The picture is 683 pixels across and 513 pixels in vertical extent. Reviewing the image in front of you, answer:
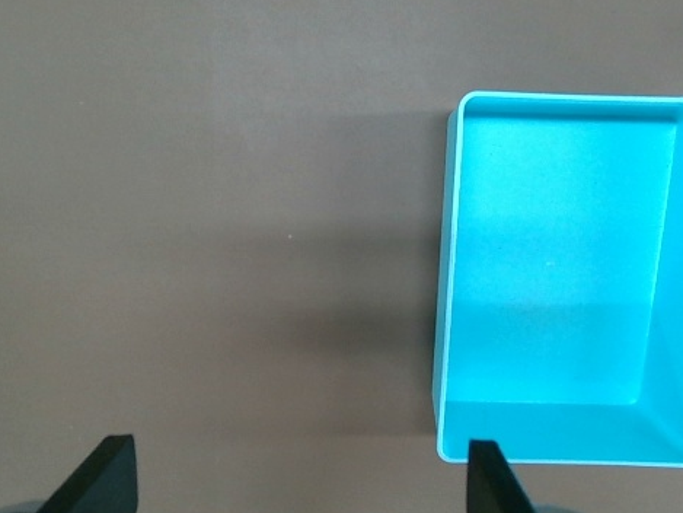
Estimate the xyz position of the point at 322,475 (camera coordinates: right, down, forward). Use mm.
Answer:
(-21, 240, 619)

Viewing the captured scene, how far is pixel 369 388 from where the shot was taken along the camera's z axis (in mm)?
597

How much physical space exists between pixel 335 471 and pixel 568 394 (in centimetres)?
26.4

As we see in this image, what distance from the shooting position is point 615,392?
0.595 m

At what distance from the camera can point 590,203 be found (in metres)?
0.552

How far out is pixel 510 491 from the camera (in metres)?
0.121

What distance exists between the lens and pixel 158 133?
546 mm

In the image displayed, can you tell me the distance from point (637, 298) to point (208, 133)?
0.461 metres

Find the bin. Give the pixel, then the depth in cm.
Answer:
(450, 274), 47.2 cm

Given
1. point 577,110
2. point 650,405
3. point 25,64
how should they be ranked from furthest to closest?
point 650,405 → point 25,64 → point 577,110

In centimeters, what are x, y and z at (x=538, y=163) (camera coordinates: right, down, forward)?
(19.1, -9.0, 54.5)

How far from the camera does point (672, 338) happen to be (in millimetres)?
541

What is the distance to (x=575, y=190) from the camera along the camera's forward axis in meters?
0.550

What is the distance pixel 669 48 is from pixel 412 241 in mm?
301

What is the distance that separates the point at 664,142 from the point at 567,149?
0.095 m

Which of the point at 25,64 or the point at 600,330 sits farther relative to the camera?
the point at 600,330

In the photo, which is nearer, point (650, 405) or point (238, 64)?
point (238, 64)

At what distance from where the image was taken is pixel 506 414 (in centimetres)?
57.5
